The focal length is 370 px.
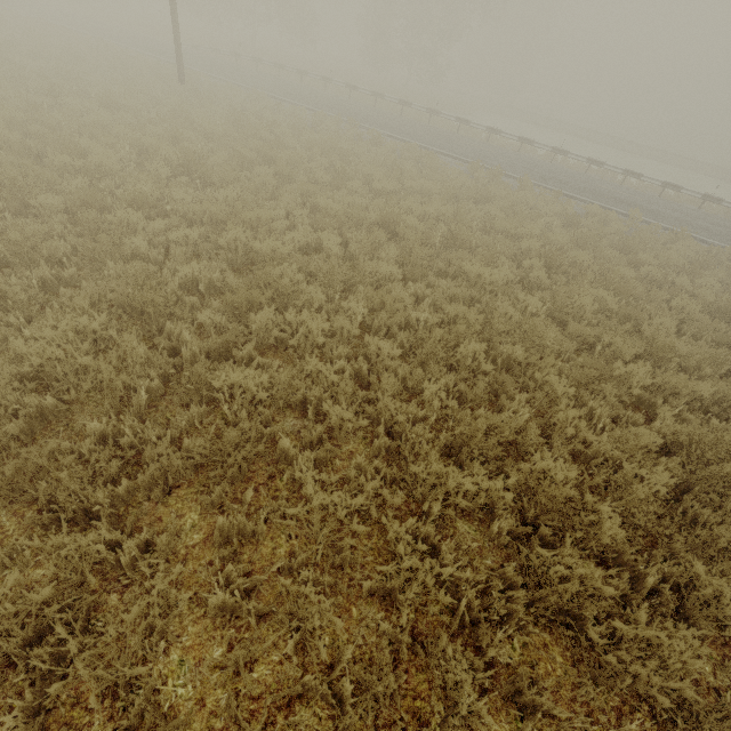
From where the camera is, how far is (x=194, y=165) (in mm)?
8578

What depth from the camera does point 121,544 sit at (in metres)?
2.89

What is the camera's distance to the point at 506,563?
11.7 ft

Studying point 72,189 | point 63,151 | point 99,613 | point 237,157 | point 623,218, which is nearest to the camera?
point 99,613

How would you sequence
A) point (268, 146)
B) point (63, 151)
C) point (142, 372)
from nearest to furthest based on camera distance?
point (142, 372) < point (63, 151) < point (268, 146)

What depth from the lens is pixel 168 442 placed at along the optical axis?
11.3ft

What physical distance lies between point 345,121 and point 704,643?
21.6 meters

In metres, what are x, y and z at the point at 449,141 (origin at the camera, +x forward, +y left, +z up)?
(19.16, -4.40, 11.76)

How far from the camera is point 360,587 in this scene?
124 inches

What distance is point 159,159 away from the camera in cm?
859

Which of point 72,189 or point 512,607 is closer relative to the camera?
point 512,607

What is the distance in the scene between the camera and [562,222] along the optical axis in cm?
1232

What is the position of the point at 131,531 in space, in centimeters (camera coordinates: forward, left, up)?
(303, 194, -138)

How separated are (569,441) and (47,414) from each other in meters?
5.87

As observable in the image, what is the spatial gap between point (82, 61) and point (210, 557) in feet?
68.2

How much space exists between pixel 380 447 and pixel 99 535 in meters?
2.61

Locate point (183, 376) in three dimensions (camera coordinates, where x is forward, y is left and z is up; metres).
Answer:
(3.83, 1.91, -0.11)

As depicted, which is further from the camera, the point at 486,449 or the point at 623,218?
the point at 623,218

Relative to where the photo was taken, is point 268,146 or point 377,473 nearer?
point 377,473

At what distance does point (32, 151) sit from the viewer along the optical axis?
299 inches

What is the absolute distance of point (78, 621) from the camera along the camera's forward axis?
2.43 m
